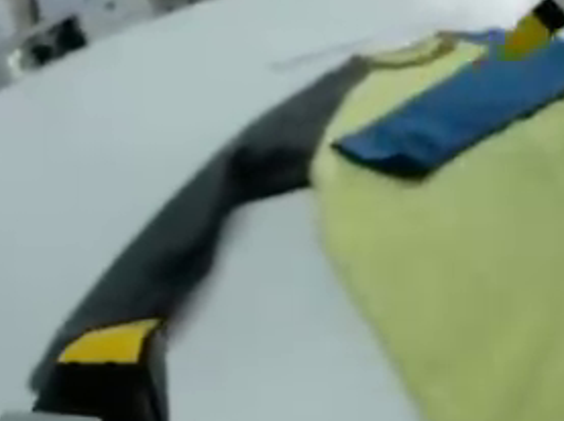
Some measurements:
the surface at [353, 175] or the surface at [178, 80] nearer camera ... surface at [353, 175]
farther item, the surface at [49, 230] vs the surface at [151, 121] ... surface at [151, 121]
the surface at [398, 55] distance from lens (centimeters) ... 45.9
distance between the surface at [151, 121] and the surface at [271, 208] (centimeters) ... 26.4
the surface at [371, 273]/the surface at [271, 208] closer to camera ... surface at [371, 273]
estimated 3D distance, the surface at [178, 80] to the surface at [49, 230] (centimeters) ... 30.0
